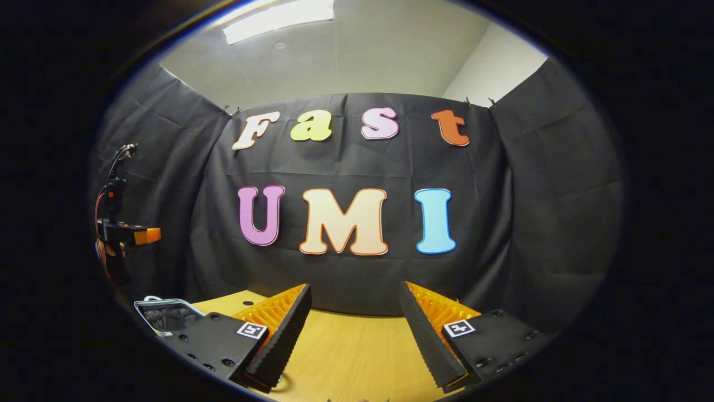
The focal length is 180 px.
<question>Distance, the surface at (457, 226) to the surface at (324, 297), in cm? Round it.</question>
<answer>66cm</answer>
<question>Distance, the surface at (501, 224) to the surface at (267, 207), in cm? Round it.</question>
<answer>109cm</answer>
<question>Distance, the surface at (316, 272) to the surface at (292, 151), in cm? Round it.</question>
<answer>66cm</answer>
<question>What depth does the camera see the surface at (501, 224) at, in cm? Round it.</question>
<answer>62cm</answer>
